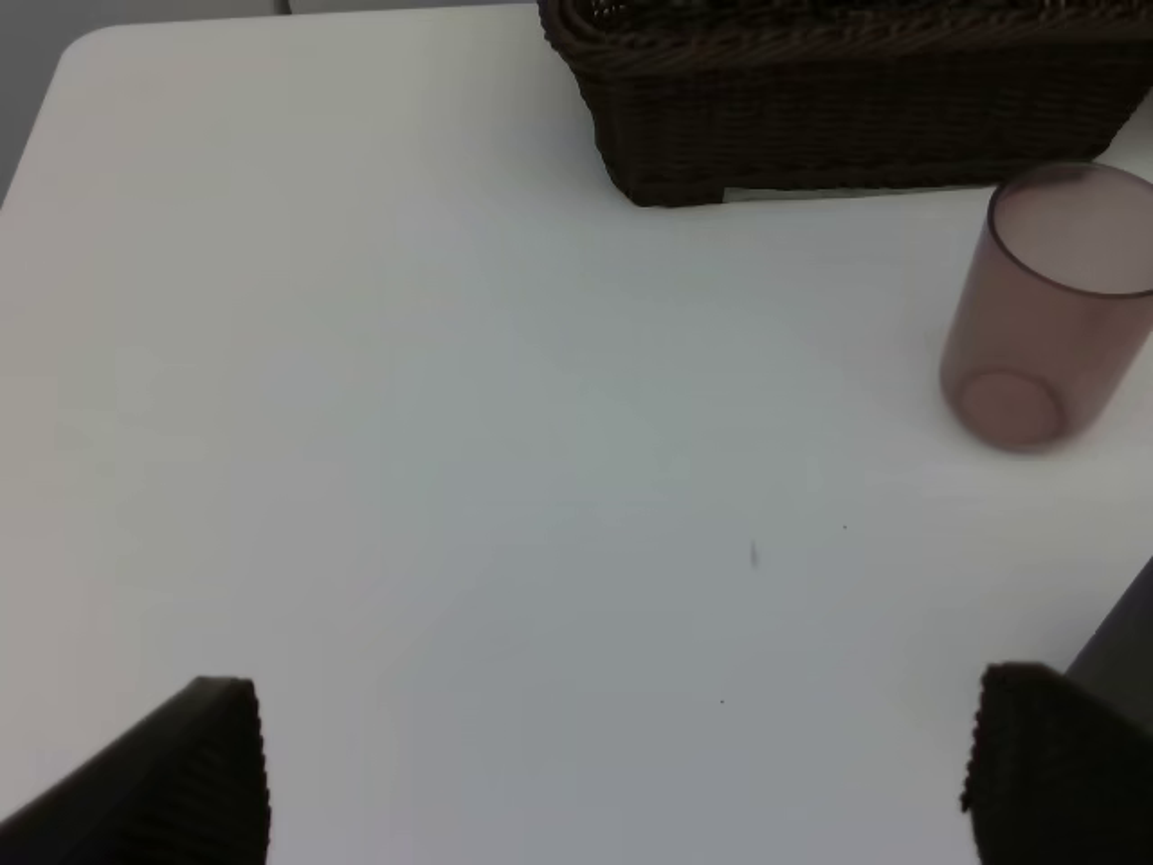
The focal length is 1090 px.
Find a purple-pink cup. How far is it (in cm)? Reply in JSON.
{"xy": [1047, 309], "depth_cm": 39.3}
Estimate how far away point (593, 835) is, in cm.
36.7
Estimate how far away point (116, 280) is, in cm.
54.4
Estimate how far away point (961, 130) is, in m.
0.519
